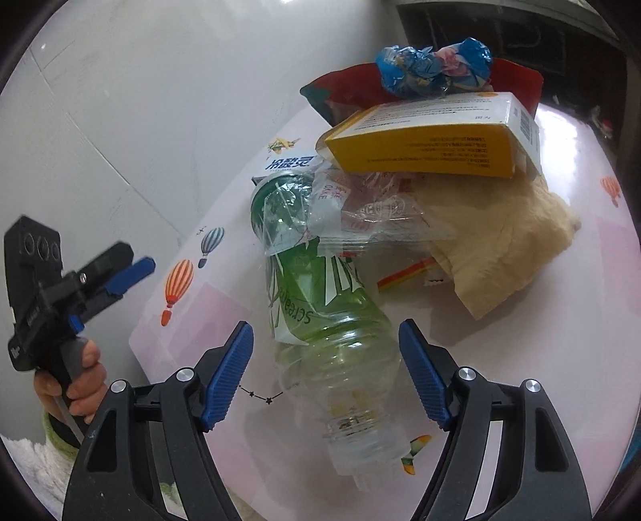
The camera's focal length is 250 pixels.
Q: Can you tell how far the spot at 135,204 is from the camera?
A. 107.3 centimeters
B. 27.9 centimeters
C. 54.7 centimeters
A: B
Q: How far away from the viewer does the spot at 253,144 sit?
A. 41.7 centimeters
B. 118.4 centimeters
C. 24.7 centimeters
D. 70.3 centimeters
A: A
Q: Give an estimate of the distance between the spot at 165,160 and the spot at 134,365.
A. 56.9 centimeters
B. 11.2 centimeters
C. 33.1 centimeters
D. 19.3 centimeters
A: C
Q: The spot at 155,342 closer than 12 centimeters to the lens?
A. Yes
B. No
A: B
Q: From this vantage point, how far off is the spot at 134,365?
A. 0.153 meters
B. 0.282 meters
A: B
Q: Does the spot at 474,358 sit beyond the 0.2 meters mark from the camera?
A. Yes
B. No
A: B
